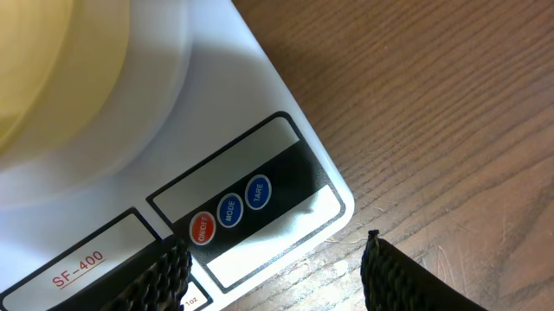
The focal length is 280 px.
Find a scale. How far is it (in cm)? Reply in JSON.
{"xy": [196, 163], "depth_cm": 11.4}
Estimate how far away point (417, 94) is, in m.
0.14
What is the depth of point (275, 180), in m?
0.12
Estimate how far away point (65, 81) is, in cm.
8.6
